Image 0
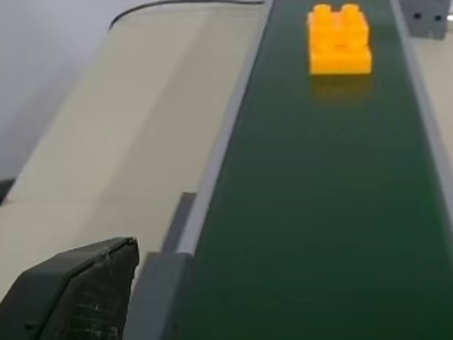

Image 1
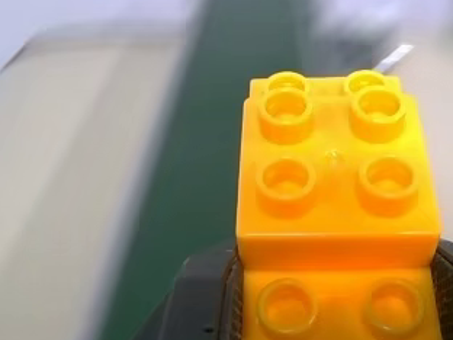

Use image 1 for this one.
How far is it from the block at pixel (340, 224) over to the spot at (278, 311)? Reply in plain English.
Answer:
Around 17 mm, point to point.
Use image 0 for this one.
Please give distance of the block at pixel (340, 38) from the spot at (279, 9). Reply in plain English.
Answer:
About 115 mm.
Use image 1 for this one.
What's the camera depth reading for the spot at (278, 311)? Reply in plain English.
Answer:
The spot at (278, 311) sits about 90 mm away.
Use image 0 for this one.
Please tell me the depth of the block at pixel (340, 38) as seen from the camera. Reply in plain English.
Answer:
That's 284 mm.
